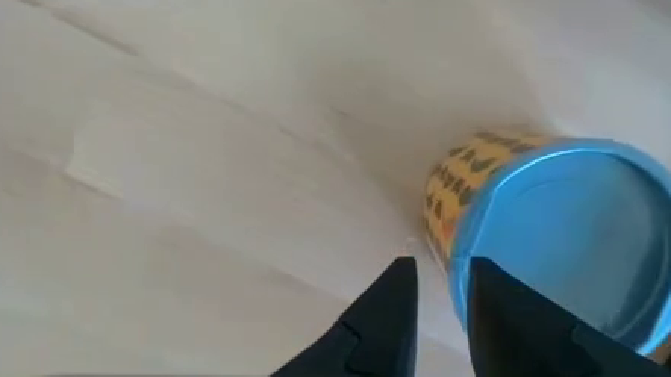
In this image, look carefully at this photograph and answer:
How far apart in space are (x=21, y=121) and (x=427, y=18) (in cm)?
13.9

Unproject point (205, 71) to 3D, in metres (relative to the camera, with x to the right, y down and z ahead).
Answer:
(-0.042, -0.038, 0.168)

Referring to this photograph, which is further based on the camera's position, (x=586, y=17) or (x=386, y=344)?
(x=586, y=17)

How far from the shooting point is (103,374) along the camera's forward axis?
0.635ft

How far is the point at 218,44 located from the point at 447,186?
8.8cm

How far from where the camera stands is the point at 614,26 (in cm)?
15.8

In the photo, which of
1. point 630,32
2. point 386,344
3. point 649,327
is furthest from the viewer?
point 630,32

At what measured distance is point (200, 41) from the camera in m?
0.166

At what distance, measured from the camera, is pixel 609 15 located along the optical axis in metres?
0.157

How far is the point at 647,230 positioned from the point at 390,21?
0.330ft

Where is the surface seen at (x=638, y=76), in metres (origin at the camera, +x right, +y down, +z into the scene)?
(0.105, -0.039, 0.160)

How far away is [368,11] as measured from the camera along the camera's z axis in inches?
6.36

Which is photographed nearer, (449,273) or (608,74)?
(449,273)

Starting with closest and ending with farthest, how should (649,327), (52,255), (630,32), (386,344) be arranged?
(386,344), (649,327), (630,32), (52,255)

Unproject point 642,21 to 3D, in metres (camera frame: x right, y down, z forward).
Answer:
(0.104, -0.057, 0.157)

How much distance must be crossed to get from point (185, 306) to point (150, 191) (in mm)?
43

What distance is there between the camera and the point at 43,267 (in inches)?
7.23

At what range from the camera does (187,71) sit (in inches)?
6.63

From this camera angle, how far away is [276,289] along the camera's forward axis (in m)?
0.181

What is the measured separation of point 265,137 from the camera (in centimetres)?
17.1

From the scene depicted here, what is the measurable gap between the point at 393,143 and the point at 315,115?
2.8 centimetres

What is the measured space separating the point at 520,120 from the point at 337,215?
0.072m

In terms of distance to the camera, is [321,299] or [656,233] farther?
[321,299]
